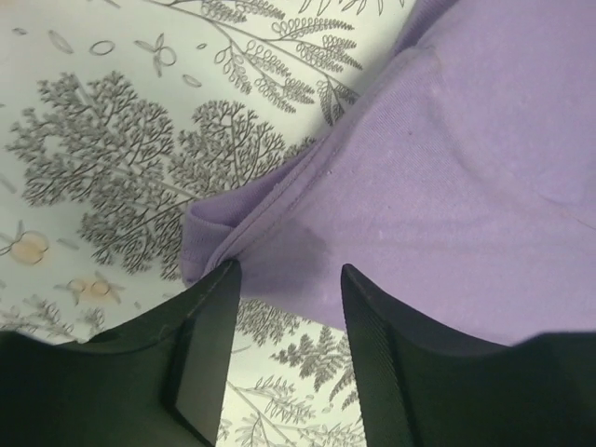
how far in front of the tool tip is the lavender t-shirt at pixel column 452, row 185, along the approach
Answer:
1.4 inches.
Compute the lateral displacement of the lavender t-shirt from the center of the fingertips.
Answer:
Just about 2.8 inches to the right.
